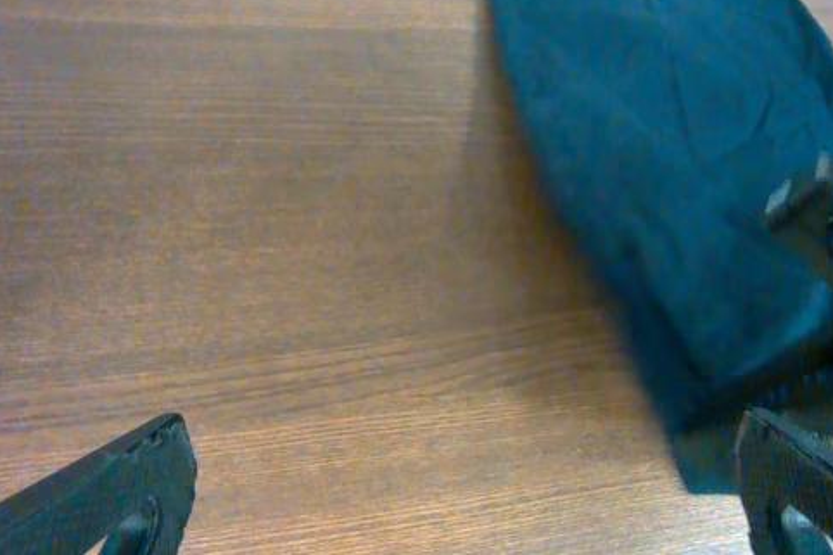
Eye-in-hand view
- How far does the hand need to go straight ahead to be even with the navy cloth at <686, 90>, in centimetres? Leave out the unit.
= 38.8
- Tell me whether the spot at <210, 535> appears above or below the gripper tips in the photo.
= below
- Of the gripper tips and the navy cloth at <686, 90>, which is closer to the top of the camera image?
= the navy cloth at <686, 90>
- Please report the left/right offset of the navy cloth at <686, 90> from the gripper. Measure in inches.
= 6.9 to the right
